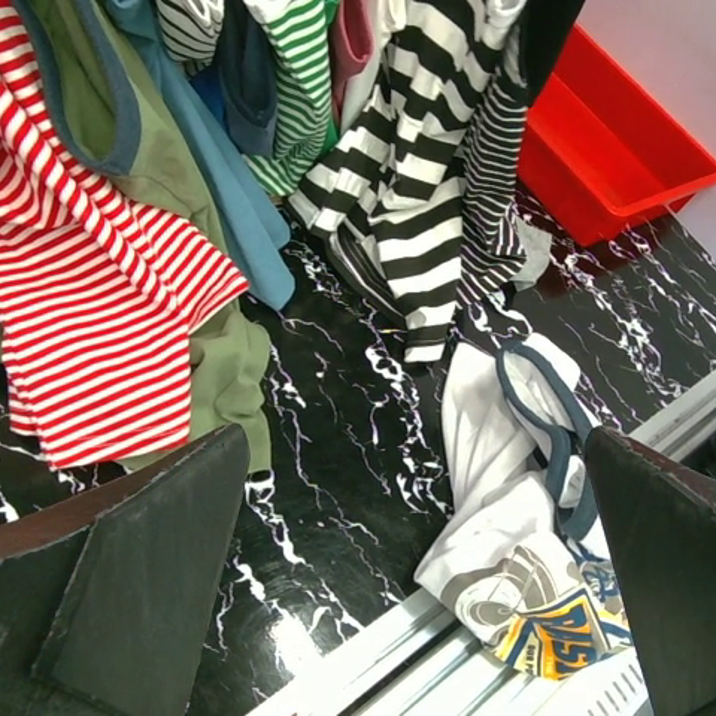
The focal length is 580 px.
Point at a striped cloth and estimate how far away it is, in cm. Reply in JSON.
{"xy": [407, 205], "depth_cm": 53.6}
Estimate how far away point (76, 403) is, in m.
0.39
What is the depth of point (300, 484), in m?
0.46
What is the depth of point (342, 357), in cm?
53.1
